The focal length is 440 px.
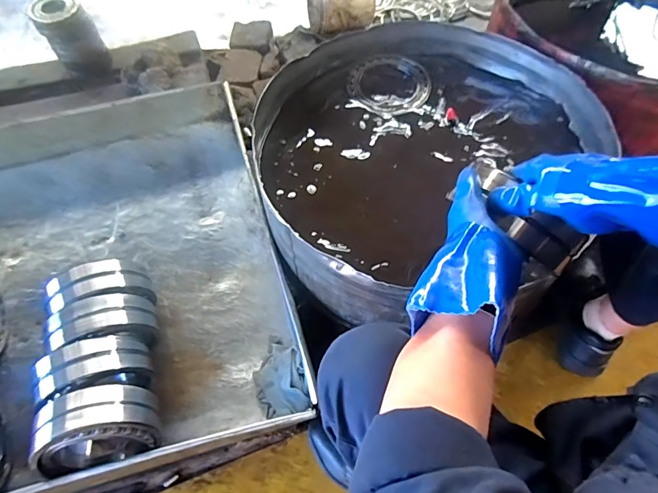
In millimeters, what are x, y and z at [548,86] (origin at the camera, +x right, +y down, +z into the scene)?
(391, -284, 776)

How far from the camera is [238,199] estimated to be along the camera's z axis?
0.91 metres

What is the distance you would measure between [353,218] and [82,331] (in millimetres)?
438

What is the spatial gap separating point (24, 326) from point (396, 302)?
2.258 feet

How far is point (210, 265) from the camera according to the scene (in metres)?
0.85

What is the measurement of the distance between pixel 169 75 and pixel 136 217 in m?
0.42

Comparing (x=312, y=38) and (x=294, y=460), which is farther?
(x=312, y=38)

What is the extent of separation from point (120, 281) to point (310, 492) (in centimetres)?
48.6

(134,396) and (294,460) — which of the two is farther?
(294,460)

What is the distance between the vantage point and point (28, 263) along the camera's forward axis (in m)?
0.85

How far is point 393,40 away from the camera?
32.53 inches

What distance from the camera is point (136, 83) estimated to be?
1.07 meters

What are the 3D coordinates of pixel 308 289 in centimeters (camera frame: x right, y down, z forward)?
(-3.4, 7.1, 72.0)

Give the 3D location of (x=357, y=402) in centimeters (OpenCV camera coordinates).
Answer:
(2.6, 13.9, 38.7)

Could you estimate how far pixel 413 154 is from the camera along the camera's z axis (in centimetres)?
74.7

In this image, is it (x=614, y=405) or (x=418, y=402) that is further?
(x=614, y=405)

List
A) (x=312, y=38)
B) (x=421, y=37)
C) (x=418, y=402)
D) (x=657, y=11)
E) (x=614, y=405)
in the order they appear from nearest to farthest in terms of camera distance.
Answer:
(x=418, y=402) < (x=614, y=405) < (x=421, y=37) < (x=657, y=11) < (x=312, y=38)

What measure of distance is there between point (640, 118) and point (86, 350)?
96.5 centimetres

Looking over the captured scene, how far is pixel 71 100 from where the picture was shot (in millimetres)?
1084

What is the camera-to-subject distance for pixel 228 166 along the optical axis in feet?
3.12

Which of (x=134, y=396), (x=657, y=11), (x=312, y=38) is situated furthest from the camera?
(x=312, y=38)

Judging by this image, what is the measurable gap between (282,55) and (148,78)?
1.277 ft

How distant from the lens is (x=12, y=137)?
90.1cm
